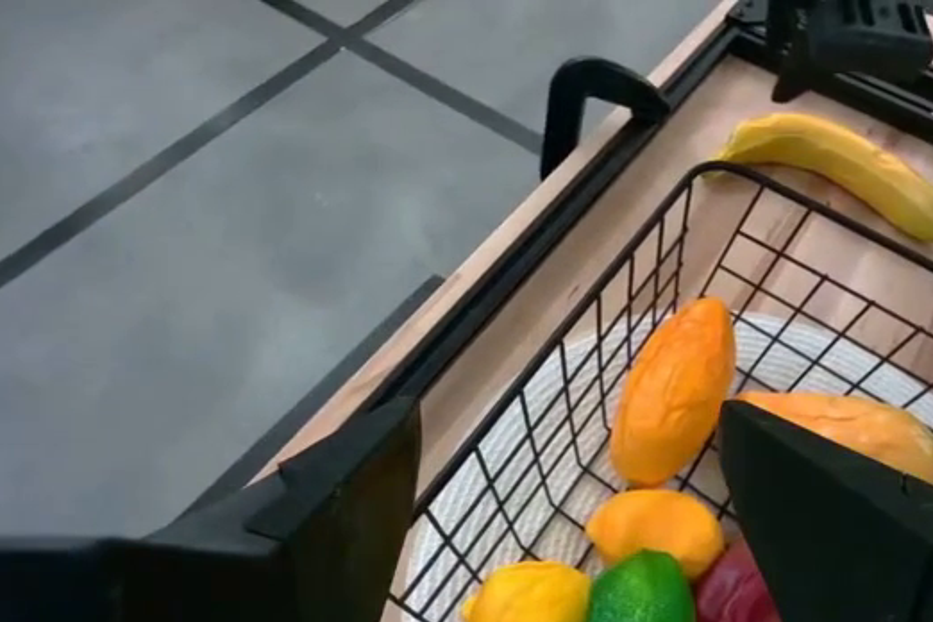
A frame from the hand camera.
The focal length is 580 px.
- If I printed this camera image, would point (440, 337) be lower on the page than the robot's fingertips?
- no
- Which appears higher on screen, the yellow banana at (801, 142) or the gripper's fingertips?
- the yellow banana at (801, 142)
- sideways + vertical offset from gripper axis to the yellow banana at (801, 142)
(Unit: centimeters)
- right: 19.8cm and up: 3.8cm
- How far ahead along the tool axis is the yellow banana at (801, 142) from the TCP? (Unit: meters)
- 0.368m
